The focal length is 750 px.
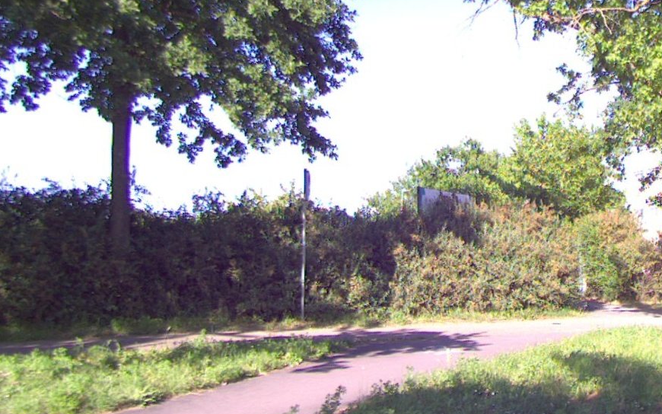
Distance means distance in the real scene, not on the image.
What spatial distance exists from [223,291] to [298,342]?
5003mm

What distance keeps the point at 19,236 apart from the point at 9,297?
1062 mm

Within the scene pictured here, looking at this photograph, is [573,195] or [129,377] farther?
[573,195]

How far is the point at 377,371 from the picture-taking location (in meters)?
8.70

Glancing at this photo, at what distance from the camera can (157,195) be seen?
55.1 feet

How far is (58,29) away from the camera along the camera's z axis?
23.9ft

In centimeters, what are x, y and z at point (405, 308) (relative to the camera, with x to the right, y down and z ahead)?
(164, 211, 1613)

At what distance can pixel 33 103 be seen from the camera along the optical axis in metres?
17.4

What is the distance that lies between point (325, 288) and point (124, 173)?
14.6ft

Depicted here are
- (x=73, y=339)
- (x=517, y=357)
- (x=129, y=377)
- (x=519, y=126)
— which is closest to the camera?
(x=129, y=377)

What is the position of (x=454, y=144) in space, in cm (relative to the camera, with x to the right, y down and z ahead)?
(914, -441, 5488)

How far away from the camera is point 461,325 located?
1399 centimetres

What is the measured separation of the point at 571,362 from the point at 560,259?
9.99m

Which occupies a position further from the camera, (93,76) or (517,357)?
(93,76)

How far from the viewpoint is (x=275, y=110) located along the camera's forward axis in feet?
53.2

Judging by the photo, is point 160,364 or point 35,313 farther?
point 35,313

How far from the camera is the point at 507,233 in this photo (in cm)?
1794

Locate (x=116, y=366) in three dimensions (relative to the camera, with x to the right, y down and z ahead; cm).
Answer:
(-229, 168, 864)

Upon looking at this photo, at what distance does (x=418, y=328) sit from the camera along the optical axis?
44.1 ft

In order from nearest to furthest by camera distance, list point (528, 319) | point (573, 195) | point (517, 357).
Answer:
point (517, 357), point (528, 319), point (573, 195)

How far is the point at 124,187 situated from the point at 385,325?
19.0 ft

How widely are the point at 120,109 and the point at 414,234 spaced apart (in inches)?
255

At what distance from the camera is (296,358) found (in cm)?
983
